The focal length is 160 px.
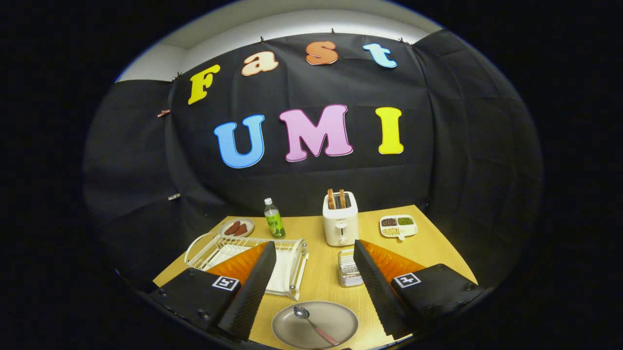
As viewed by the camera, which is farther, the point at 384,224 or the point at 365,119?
the point at 365,119

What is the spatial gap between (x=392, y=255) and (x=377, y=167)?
0.791 m

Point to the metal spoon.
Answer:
(314, 324)

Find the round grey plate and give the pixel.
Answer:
(292, 330)

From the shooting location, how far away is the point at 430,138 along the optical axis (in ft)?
2.504

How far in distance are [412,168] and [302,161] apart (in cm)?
64.9

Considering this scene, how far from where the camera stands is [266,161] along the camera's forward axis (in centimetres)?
81.3

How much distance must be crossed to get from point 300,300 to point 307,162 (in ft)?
2.290

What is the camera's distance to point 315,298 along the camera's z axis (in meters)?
0.320

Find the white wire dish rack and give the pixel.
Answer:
(292, 253)

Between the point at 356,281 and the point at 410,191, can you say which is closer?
the point at 356,281

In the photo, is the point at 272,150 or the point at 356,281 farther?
the point at 272,150

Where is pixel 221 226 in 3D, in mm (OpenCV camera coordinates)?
(-496, 271, 707)

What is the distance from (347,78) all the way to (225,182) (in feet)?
3.238

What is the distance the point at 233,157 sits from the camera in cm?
80.5

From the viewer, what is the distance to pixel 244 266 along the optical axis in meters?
0.089

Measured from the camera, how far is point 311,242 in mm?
597

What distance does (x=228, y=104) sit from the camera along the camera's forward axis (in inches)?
28.36

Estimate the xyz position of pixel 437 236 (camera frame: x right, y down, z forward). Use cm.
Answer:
(48.0, 24.8, 45.2)

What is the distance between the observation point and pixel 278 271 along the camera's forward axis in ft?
1.420
